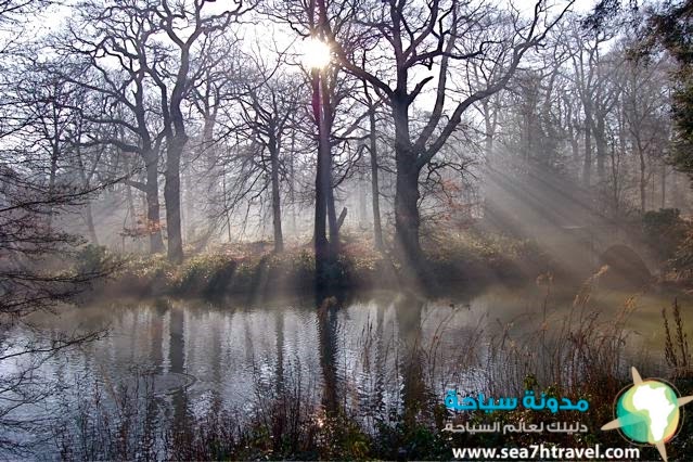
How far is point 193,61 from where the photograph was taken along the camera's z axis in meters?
27.1

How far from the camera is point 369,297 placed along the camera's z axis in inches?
763

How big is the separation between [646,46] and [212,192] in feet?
87.1

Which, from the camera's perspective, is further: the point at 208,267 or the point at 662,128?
the point at 662,128

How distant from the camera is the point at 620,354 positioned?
32.0ft

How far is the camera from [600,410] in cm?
565

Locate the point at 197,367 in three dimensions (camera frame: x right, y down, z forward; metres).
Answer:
(-2.72, 2.49, 10.92)

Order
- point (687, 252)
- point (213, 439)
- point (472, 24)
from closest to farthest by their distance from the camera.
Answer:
point (213, 439)
point (687, 252)
point (472, 24)

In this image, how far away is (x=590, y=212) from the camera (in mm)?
32750

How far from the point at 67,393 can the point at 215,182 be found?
696 inches

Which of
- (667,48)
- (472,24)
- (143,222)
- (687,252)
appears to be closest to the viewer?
(667,48)

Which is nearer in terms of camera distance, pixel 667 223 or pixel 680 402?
pixel 680 402

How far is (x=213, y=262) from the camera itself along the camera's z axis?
22.5 meters

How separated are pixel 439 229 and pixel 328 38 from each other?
9862 millimetres

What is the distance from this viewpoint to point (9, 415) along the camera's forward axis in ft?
27.6

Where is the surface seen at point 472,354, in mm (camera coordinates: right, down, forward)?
(1814, 1775, 8602)

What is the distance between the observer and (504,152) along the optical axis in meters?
35.8

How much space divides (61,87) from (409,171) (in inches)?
492

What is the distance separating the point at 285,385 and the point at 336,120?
1760 centimetres

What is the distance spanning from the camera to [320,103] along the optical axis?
74.7ft

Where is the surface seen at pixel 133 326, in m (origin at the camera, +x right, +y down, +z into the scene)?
(-5.58, 2.52, 15.65)

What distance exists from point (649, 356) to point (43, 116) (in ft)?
31.2

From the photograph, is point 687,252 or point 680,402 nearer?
point 680,402
